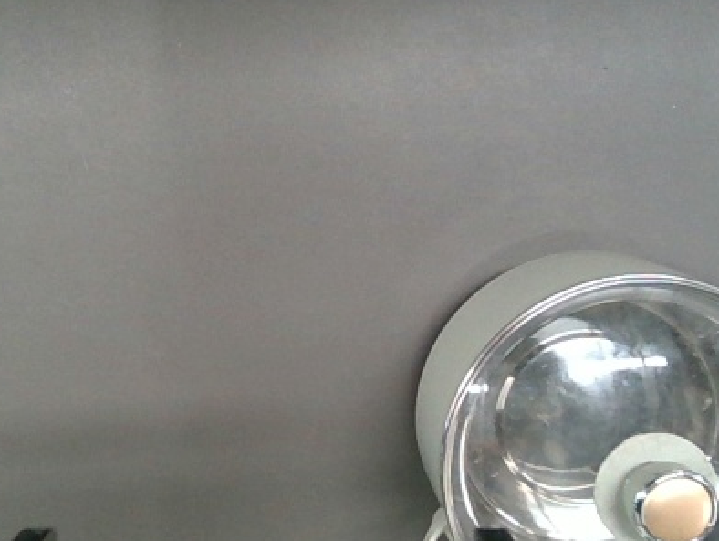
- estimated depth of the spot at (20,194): 21.3 inches
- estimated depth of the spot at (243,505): 22.7 inches
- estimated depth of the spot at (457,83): 21.7 inches
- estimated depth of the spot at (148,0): 21.0 inches
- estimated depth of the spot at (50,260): 21.6 inches
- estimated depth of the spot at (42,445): 22.2 inches
